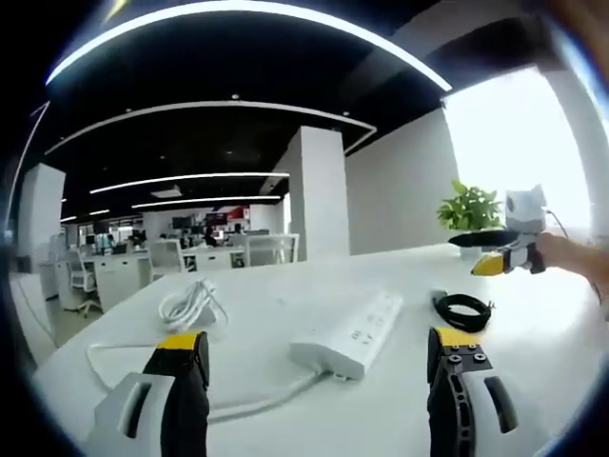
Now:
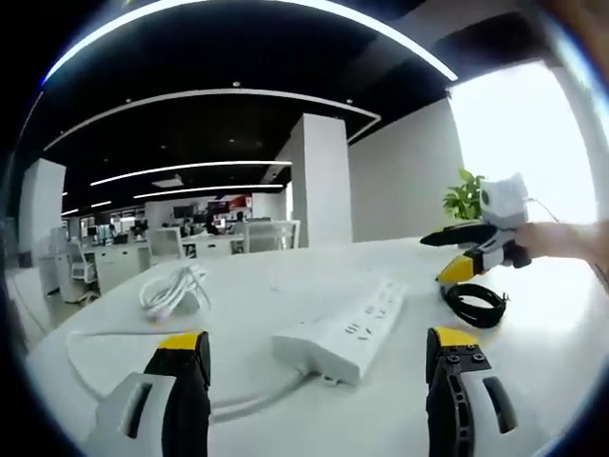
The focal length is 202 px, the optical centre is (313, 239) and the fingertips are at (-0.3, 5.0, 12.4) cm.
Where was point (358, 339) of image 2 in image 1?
[361, 343]
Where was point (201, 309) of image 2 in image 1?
[217, 322]
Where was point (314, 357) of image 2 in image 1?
[327, 358]
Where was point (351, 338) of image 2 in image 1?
[356, 342]
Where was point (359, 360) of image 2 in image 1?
[363, 360]
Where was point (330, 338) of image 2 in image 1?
[339, 342]
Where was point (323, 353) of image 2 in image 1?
[334, 355]
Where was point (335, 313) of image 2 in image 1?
[341, 322]
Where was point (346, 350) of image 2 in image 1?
[353, 352]
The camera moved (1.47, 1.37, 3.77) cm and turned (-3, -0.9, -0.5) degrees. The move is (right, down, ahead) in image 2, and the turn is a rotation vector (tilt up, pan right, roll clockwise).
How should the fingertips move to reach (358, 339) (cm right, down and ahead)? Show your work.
Same point in image 1: (361, 343)
Lens distortion: too large to triangulate
Estimated depth ≈ 15.5 cm
Right of the camera ≈ 3.8 cm
Down from the camera ≈ 8.6 cm
From the fingertips = (right, down, depth) − fingertips = (3.8, 8.6, 15.5) − (-0.3, 5.0, 12.4) = (4.1, 3.6, 3.1) cm
Between the fingers? no
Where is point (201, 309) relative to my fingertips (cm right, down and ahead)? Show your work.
Same point in image 1: (217, 322)
Lens distortion: too large to triangulate
Estimated depth ≈ 24.6 cm
Right of the camera ≈ -16.3 cm
Down from the camera ≈ 10.2 cm
From the fingertips = (right, down, depth) − fingertips = (-16.3, 10.2, 24.6) − (-0.3, 5.0, 12.4) = (-16.0, 5.2, 12.2) cm
Between the fingers? no
